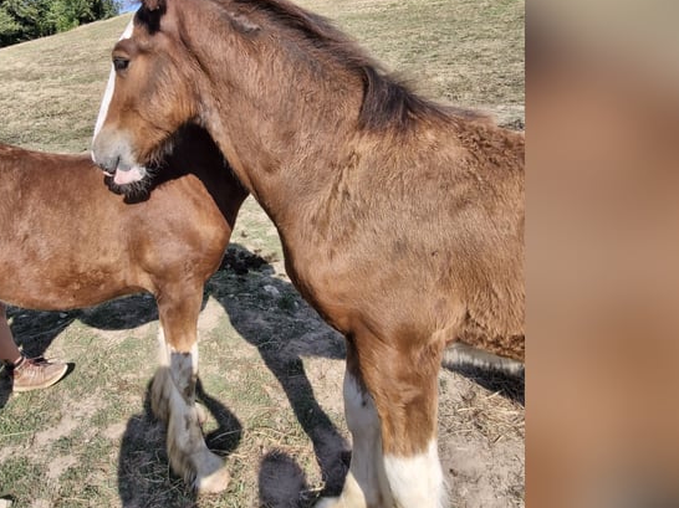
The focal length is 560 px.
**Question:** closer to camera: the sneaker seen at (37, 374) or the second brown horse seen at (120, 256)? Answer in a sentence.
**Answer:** Weighing the sneaker seen at (37, 374) against the second brown horse seen at (120, 256) for camera distance, the nearer is the second brown horse.

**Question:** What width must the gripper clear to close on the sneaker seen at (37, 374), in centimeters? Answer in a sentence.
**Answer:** The width of the sneaker seen at (37, 374) is 10.7 centimeters.

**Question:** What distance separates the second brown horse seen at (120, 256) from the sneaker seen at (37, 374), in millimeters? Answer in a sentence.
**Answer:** The direct distance between the second brown horse seen at (120, 256) and the sneaker seen at (37, 374) works out to 668 millimeters.

